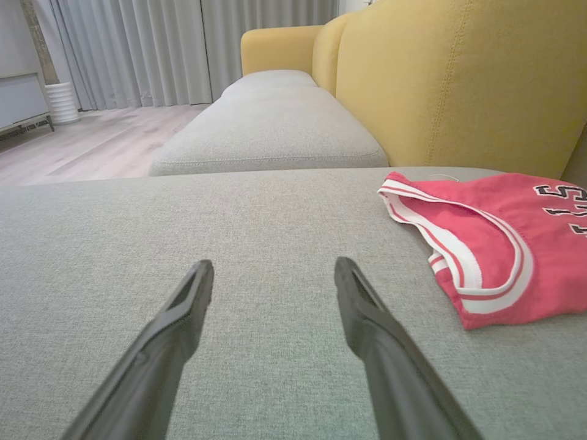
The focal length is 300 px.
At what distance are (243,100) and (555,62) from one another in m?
0.918

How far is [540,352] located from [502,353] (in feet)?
0.084

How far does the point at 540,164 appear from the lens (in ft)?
2.029

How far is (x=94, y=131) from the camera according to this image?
8.497 ft

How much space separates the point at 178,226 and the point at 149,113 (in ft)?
11.324

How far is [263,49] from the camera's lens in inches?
106.30

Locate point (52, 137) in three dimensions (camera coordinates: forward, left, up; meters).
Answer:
(2.430, 2.054, 0.709)

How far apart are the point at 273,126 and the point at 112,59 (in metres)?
3.696

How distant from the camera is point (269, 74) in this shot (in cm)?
227.1

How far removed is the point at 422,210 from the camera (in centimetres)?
30.1

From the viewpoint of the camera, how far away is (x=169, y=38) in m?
3.365

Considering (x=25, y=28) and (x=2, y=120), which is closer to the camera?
(x=2, y=120)

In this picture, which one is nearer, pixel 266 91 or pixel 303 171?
pixel 303 171

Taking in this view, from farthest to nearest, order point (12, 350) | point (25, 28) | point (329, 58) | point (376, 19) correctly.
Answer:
1. point (25, 28)
2. point (329, 58)
3. point (376, 19)
4. point (12, 350)

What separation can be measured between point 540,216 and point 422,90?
1.368ft

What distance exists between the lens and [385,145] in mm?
780

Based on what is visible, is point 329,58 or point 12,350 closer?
point 12,350

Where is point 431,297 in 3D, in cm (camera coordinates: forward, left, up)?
(22.3, -10.1, -5.7)

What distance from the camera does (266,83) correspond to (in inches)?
67.76

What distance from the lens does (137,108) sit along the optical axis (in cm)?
363.7

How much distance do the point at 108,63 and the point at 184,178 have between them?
399.4 cm

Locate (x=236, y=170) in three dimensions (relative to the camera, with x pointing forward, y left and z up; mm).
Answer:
(676, 129, 111)

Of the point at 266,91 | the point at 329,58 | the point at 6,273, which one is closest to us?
the point at 6,273
